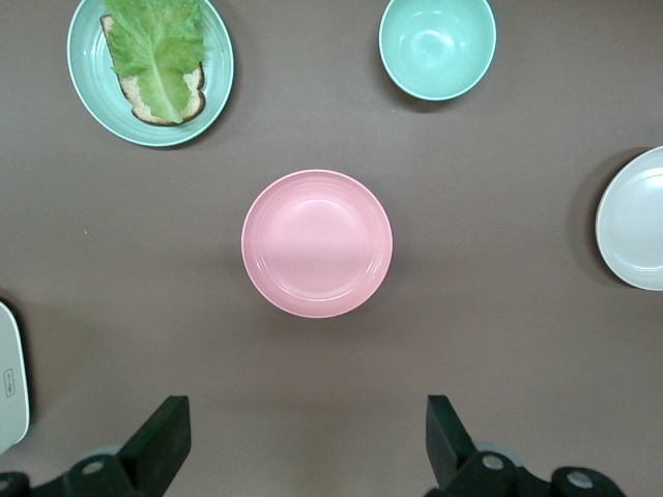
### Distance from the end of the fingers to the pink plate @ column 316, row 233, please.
39.1 centimeters

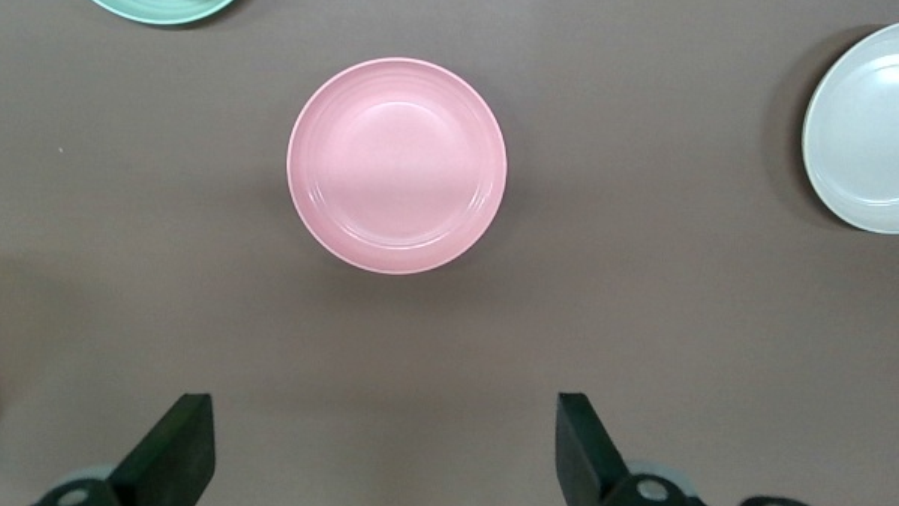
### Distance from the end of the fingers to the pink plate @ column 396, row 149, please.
39.1 centimeters

